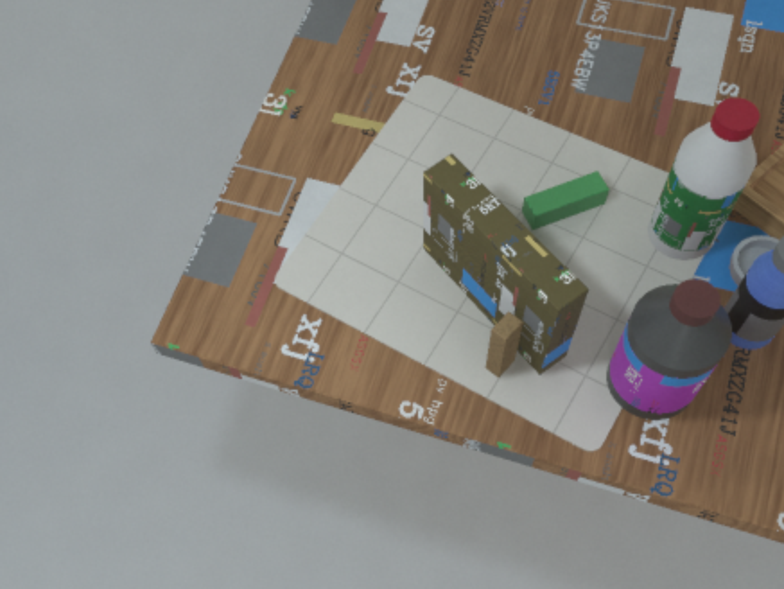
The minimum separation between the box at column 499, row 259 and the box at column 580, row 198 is 2.3 inches.
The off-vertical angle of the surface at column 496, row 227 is 89 degrees.
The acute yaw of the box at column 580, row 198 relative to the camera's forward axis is 71 degrees.
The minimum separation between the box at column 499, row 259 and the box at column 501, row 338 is 0.3 inches.
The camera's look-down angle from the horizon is 62 degrees.
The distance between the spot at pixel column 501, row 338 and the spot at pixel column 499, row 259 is 2.4 inches.
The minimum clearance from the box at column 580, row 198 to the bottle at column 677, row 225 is 1.6 inches.
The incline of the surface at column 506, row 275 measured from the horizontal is 90 degrees.
